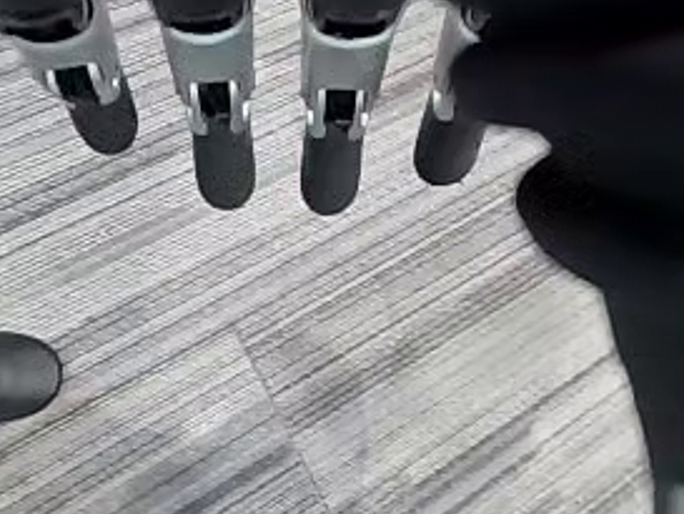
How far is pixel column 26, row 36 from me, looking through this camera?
Approx. 12.9 centimeters
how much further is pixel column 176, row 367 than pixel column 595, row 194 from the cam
Approx. 50.1 centimeters
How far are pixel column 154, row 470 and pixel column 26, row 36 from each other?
Approx. 47.9 centimeters
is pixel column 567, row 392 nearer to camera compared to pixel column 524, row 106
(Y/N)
N
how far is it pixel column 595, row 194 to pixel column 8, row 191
Approx. 51.9 centimeters
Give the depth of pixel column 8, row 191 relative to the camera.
Approx. 52.3 centimeters
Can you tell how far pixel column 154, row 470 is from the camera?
Approx. 55.9 centimeters
